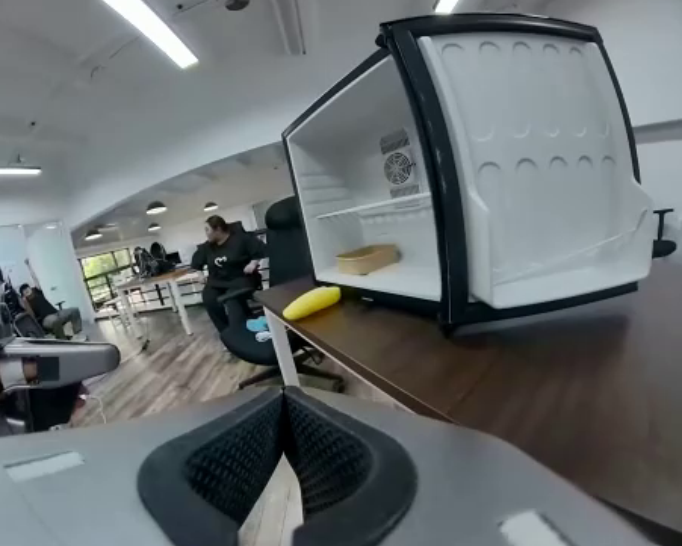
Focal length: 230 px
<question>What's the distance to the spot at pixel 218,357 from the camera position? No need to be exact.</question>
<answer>175 centimetres</answer>
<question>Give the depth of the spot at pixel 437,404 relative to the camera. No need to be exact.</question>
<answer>25 centimetres</answer>
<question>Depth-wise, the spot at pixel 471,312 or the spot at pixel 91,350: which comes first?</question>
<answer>the spot at pixel 91,350</answer>
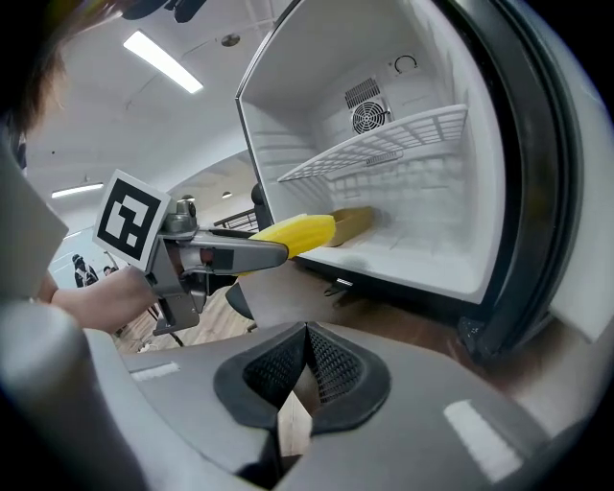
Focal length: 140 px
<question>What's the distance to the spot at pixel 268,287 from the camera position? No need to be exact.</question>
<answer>33 centimetres</answer>
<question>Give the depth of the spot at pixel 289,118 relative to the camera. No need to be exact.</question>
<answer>32 centimetres</answer>
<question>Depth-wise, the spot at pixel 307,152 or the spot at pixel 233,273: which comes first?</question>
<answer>the spot at pixel 233,273</answer>
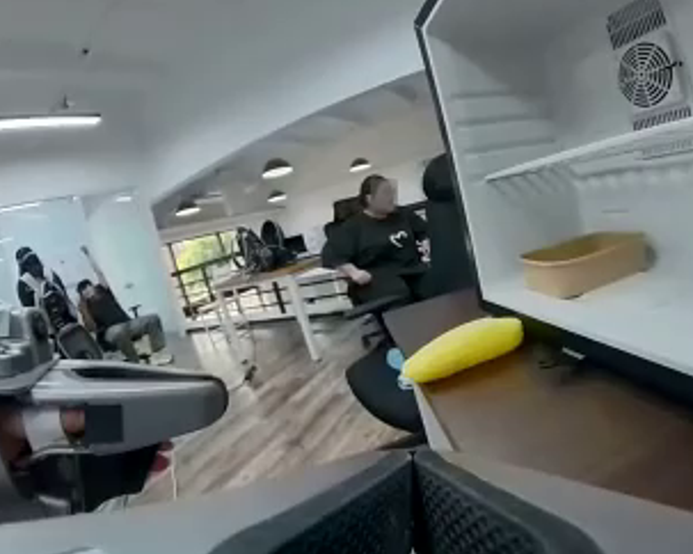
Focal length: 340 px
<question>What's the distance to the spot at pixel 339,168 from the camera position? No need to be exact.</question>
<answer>462 centimetres</answer>
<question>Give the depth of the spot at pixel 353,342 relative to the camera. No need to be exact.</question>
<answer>295 centimetres</answer>
